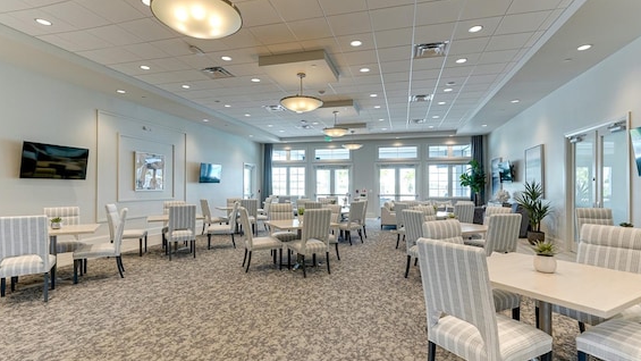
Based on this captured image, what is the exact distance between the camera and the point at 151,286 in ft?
14.1

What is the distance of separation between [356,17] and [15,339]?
4.89 metres

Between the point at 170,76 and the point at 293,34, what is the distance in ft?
10.3

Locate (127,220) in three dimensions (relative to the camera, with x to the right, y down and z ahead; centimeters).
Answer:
(-466, 98, 759)

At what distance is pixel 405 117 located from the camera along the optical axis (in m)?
9.87

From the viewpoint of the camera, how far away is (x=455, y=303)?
70.5 inches

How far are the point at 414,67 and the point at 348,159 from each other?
8.28 metres

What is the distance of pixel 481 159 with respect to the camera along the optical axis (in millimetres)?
12167

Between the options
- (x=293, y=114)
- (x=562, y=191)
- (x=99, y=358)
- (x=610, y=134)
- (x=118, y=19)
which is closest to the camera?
(x=99, y=358)

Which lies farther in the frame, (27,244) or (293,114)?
(293,114)

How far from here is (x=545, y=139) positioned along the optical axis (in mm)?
7085

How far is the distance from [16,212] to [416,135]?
12.0 meters

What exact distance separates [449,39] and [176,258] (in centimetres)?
596

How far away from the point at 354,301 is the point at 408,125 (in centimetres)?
869

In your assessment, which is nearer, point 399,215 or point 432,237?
point 432,237

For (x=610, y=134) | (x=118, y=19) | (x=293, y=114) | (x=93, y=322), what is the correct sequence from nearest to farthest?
(x=93, y=322)
(x=118, y=19)
(x=610, y=134)
(x=293, y=114)

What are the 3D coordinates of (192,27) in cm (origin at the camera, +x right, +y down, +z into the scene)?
(-117, -139, 289)

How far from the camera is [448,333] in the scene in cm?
188

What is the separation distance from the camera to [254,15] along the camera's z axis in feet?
13.0

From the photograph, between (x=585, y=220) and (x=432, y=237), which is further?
(x=585, y=220)

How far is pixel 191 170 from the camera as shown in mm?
9887

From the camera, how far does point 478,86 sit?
267 inches

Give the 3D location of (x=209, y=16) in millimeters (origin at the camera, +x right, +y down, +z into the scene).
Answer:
(-966, -1425, 2751)
